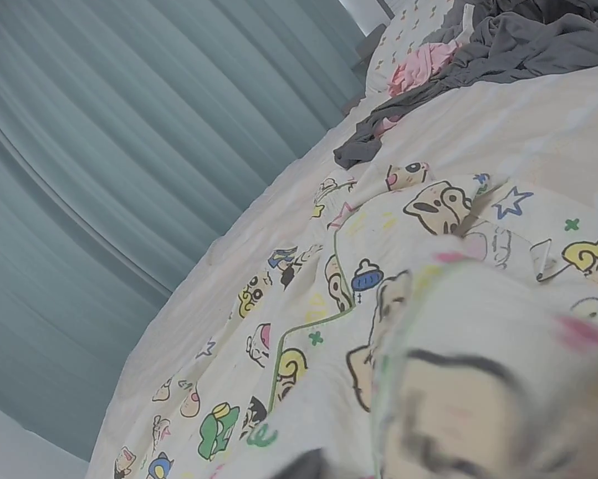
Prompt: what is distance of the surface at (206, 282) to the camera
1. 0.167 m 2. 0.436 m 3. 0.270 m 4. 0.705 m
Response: 4

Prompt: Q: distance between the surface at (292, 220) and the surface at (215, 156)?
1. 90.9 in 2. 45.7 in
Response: 2

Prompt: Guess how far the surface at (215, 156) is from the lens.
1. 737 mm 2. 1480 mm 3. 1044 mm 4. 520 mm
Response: 2

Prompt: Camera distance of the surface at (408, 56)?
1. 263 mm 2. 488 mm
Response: 2

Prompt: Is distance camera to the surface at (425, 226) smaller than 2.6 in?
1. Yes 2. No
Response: 2

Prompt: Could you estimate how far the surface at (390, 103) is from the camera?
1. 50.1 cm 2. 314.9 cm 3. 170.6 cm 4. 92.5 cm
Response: 1

